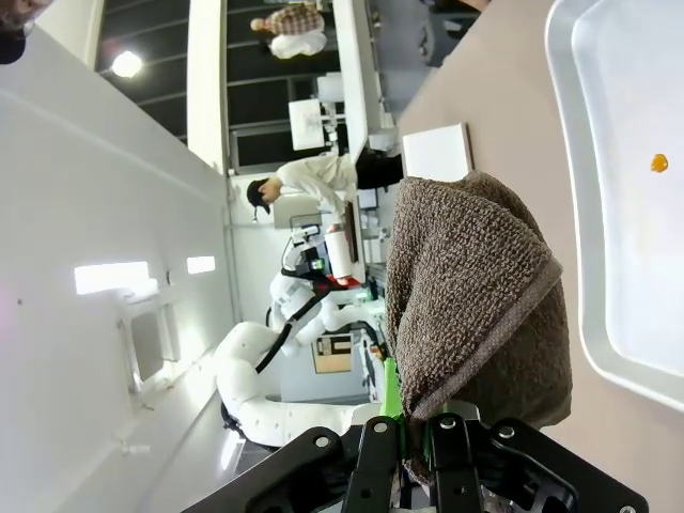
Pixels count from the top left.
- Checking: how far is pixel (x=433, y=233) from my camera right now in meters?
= 0.12
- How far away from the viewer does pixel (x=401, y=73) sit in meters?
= 3.41
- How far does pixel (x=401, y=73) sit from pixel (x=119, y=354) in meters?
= 3.45
